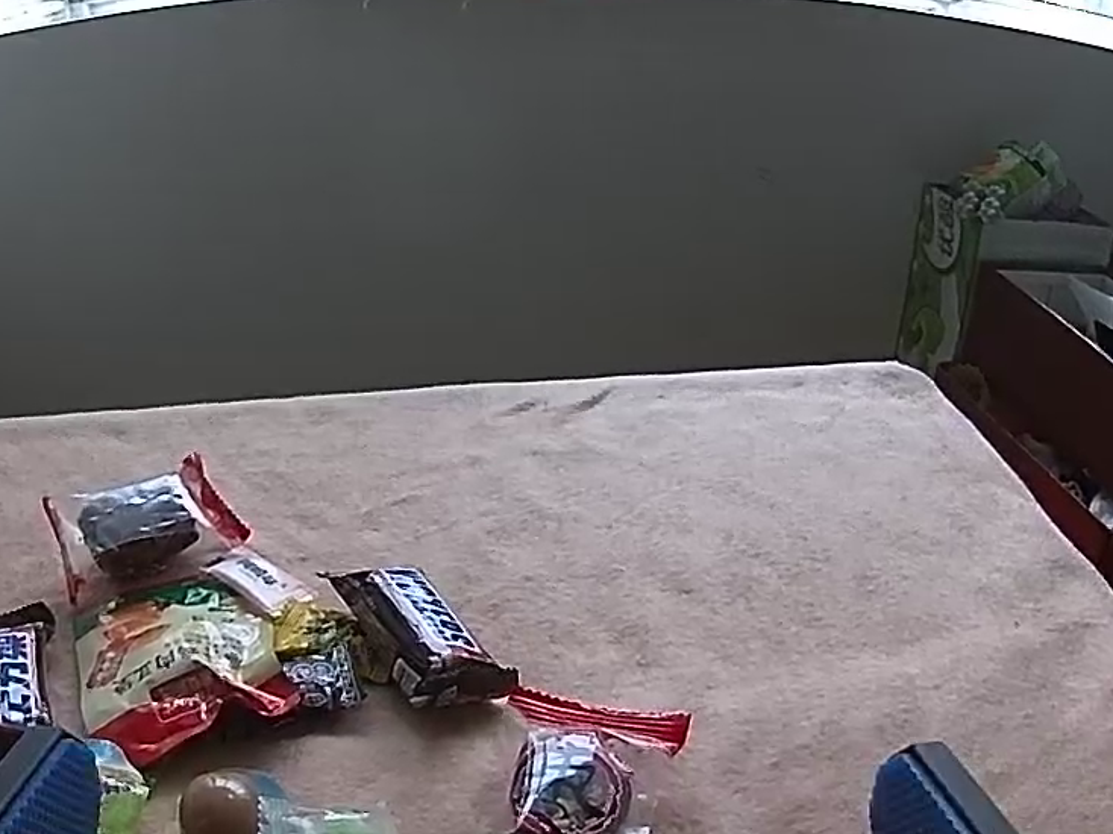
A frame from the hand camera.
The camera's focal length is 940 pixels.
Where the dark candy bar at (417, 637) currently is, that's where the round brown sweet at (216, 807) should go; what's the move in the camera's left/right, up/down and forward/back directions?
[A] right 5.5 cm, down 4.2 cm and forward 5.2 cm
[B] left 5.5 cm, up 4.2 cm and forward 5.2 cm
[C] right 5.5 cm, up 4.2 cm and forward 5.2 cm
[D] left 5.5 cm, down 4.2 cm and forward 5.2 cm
[C]
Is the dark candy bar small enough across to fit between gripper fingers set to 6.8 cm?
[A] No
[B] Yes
[B]
